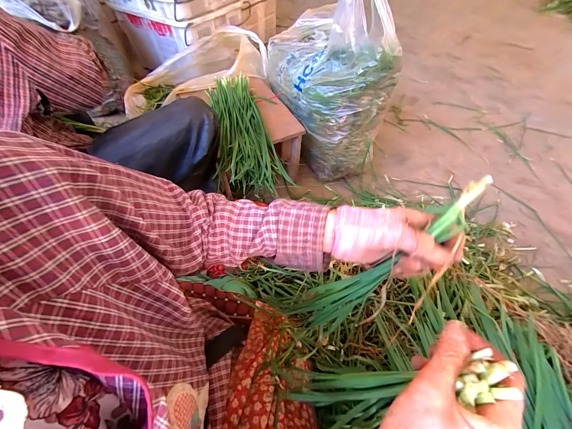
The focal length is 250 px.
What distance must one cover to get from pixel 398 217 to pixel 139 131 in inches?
21.54

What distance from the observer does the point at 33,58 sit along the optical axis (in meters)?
0.412

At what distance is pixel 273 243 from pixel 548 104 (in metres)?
2.013

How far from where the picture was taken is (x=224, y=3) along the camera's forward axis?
1113 millimetres

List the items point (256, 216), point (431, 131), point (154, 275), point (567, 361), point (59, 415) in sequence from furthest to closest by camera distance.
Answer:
point (431, 131) > point (567, 361) > point (256, 216) > point (154, 275) > point (59, 415)

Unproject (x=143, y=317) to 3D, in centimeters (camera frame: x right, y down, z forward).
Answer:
(-14.0, 10.2, 24.6)

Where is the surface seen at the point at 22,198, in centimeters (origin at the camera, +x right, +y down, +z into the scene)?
(-16.7, -1.0, 15.8)

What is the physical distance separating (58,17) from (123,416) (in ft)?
4.320

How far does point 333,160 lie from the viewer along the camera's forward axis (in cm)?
92.9

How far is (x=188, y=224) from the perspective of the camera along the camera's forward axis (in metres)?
0.326

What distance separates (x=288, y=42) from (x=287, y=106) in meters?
0.237

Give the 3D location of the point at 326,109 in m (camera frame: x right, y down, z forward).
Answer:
(0.132, -0.343, 0.810)

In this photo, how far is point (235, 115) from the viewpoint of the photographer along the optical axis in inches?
31.36

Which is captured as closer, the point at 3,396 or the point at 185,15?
the point at 3,396

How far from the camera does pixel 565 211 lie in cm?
100.8

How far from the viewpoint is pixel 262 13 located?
143.6 cm

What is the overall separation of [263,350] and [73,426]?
290 mm

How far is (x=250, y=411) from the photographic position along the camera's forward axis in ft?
1.140

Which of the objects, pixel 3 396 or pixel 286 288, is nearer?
pixel 3 396

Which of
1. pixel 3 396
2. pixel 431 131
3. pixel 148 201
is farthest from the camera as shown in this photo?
pixel 431 131

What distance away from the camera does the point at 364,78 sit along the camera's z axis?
0.714 metres

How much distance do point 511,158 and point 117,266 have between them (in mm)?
1589

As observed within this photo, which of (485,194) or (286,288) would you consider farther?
(485,194)
